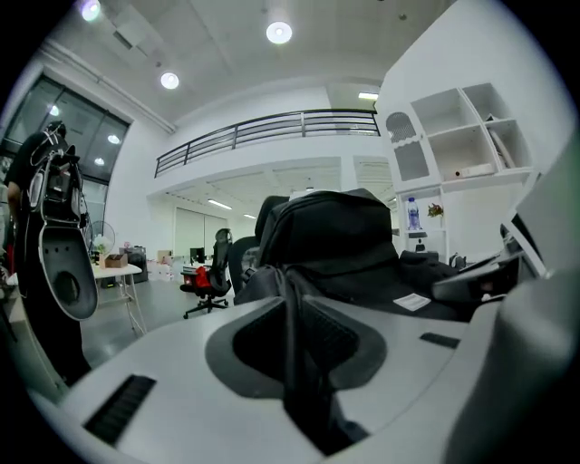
the bag at pixel column 330, row 239 further from lens than point column 195, row 138
Options: Yes | No
No
Quick one: depth of point column 249, row 110?
Options: 5.6m | 2.6m
2.6m
Would you say point column 366, row 222 sits under 0.1m away from the camera?
Options: No | Yes
No
Tell me the distance from the viewpoint to point column 206, row 234.
Options: 7.2m | 4.6m | 1.9m | 2.9m
4.6m
I need to know which is nearer the camera, point column 301, row 222 or point column 207, row 305.
Options: point column 301, row 222 | point column 207, row 305
point column 301, row 222
depth from camera for point column 218, row 265
Options: 0.9m | 1.4m
1.4m
I need the actual distance from the bag at pixel column 330, row 239 to point column 207, row 305, not the on-screen one.
Options: 2.0m | 3.4m
2.0m
